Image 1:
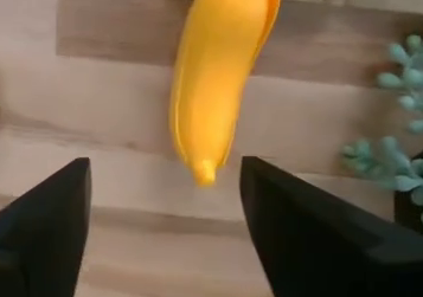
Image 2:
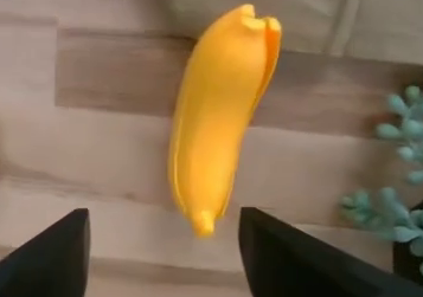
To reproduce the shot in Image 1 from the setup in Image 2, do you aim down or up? down
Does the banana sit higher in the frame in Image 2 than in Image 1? no
